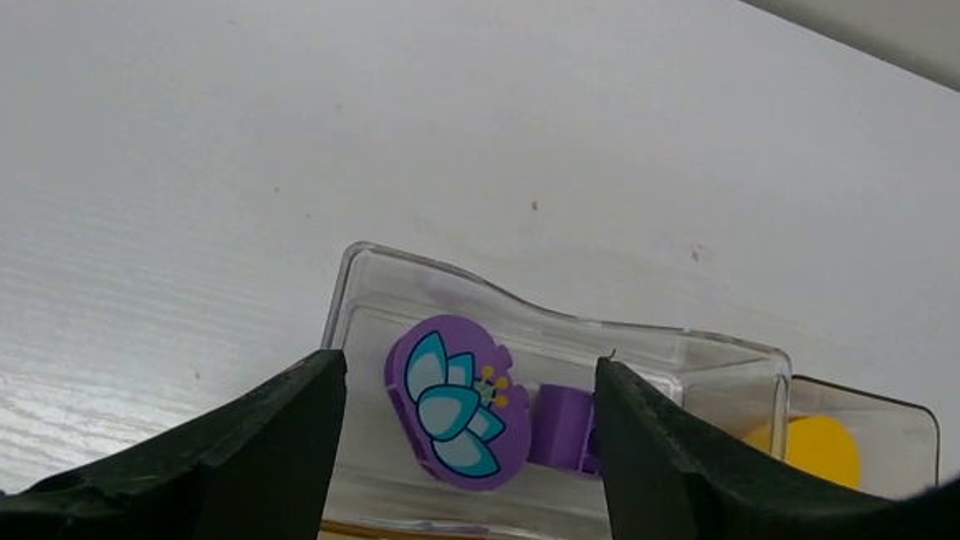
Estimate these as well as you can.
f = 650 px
The small purple brick at (565, 429) lies roughly 10.8 centimetres from the fingertips.
